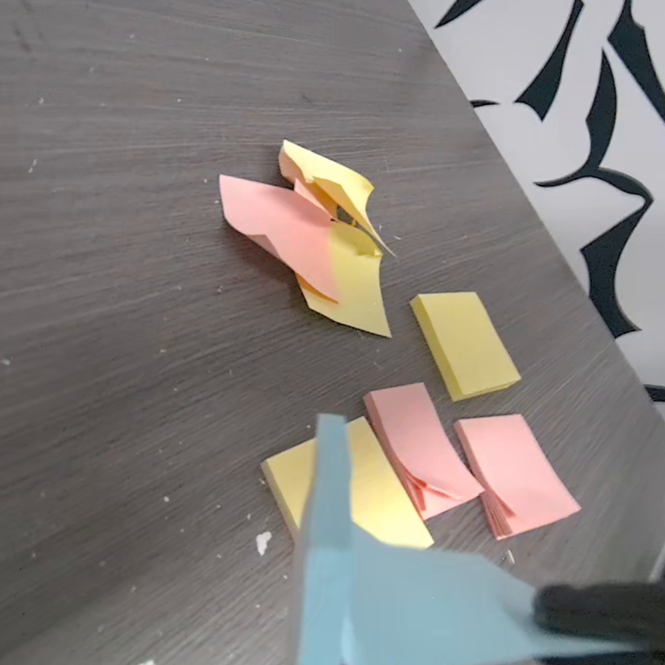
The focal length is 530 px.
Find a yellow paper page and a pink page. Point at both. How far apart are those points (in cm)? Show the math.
Yellow paper page: at (462, 338), depth: about 39.8 cm
Pink page: at (435, 477), depth: about 31.1 cm
Difference across the image: about 9.6 cm
Depth difference = 39.8 - 31.1 = 8.7 cm
Distance = sqrt(difference across the image^2 + depth difference^2) = sqrt(9.6^2 + 8.7^2) = 13.0 cm
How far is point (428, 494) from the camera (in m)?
0.302
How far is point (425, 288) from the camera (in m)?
0.411
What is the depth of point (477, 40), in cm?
67.4
